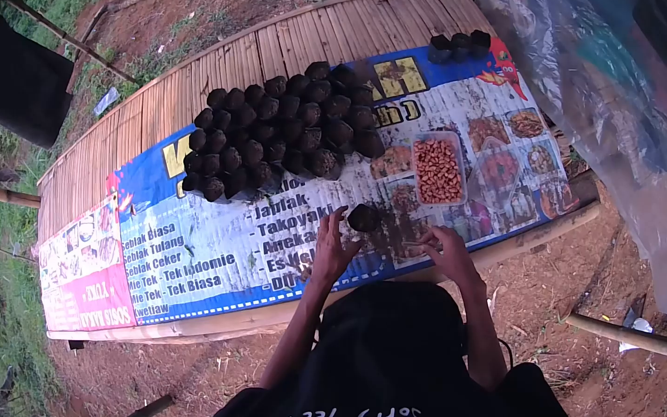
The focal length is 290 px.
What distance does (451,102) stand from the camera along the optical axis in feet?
2.145

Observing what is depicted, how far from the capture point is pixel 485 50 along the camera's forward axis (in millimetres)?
618

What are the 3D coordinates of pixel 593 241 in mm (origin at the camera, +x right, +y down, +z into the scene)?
(1561, 197, 1180)

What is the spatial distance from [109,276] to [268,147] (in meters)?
0.775

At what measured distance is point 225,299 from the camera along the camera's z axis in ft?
2.268

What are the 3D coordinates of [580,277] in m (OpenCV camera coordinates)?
(1.443, 0.403, 1.169)

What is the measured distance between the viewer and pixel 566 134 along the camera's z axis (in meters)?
0.822

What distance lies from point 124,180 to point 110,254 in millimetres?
269

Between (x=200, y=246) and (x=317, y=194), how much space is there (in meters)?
0.355

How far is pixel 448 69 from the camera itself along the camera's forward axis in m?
0.669

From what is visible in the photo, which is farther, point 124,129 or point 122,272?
point 124,129

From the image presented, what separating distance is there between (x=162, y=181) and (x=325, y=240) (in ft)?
1.907

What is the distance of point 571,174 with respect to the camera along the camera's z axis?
1233 mm

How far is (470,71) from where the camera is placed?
65.7 cm

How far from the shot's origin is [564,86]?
2.325 feet

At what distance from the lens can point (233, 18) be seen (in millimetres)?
2077

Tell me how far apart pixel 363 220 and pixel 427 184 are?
0.541 feet

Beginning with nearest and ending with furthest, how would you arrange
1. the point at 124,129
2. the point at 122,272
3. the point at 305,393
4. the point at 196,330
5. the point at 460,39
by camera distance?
1. the point at 305,393
2. the point at 460,39
3. the point at 196,330
4. the point at 122,272
5. the point at 124,129

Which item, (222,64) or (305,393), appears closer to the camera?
(305,393)

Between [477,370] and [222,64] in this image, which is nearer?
[477,370]

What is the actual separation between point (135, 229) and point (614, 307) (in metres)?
2.554

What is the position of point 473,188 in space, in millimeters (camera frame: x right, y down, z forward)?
(331, -48, 621)

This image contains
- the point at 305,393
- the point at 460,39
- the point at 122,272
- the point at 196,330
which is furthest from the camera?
the point at 122,272
